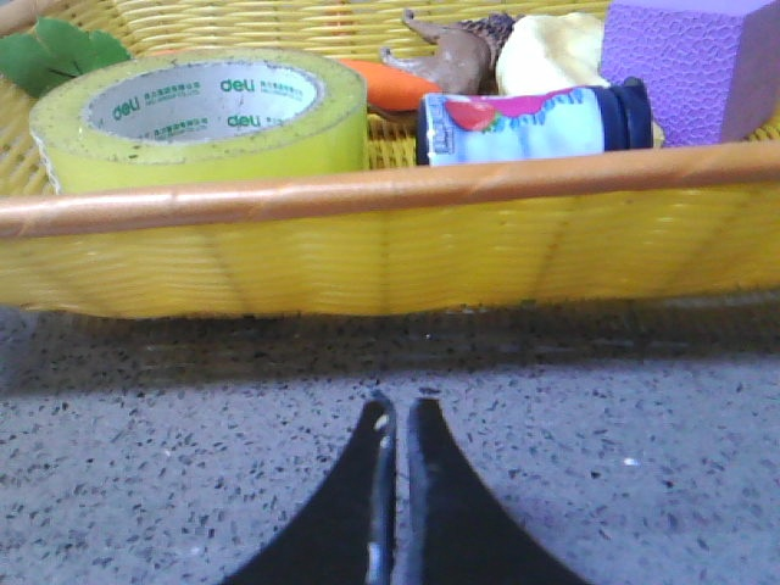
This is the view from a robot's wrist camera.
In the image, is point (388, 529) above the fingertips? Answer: No.
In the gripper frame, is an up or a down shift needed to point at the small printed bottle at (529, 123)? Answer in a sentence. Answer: To aim directly at the small printed bottle at (529, 123), the end effector must shift, in its own frame, up.
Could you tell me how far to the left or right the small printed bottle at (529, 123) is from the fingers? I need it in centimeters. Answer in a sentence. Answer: Measured sideways from the fingers, the position of the small printed bottle at (529, 123) is 4.7 centimeters to the right.
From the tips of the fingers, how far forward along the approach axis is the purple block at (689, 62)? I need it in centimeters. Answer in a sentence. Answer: Only counting the approach direction, the purple block at (689, 62) is forward of the fingertip plane by 16.4 centimeters.
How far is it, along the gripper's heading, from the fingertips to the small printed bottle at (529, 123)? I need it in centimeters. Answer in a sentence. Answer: In the gripper's forward direction, the gap from the tips to the small printed bottle at (529, 123) measures 11.3 centimeters.
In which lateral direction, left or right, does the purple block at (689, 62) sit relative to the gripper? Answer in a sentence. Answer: To grasp the purple block at (689, 62), the jaws have to slide right.
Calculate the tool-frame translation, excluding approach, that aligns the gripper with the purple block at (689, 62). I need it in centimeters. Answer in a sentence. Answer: To center the purple block at (689, 62) on the tool axis, the gripper moves 12.4 centimeters to the right and 6.8 centimeters up.
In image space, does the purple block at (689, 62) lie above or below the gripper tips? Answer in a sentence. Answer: The purple block at (689, 62) appears above the gripper tips in the photo.
